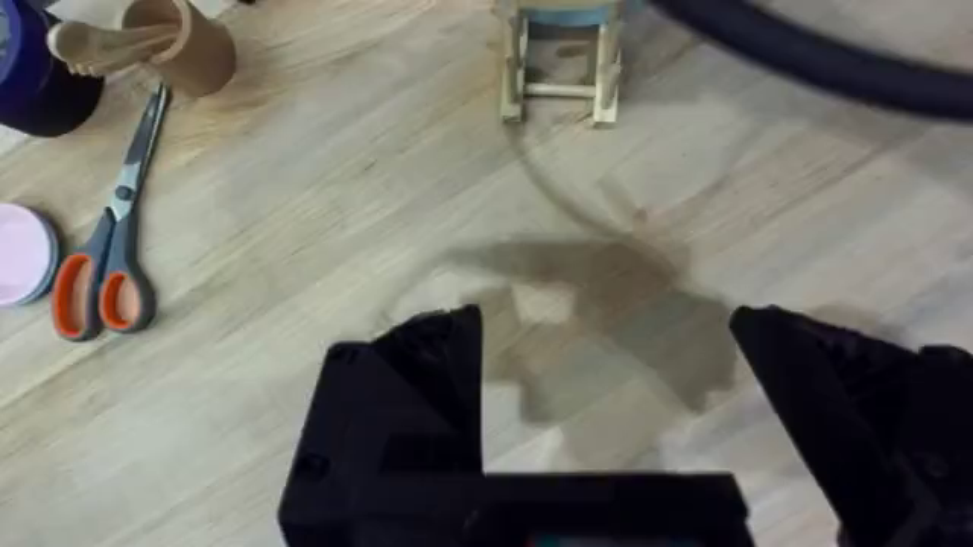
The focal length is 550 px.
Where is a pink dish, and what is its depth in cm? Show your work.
Location: (23, 252)
Endpoints: (31, 208), (31, 301)
Span in the image = 301 - 208 = 93 px
Physical span ≈ 7.2 cm
Depth = focal length * physical span / span in the image = 550 * 7.2 / 93 = 42.6 cm
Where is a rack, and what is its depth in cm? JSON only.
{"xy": [605, 91], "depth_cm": 39.3}
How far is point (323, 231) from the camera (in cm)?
42.4
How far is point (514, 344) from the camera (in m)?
0.405
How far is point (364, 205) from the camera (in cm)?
42.2
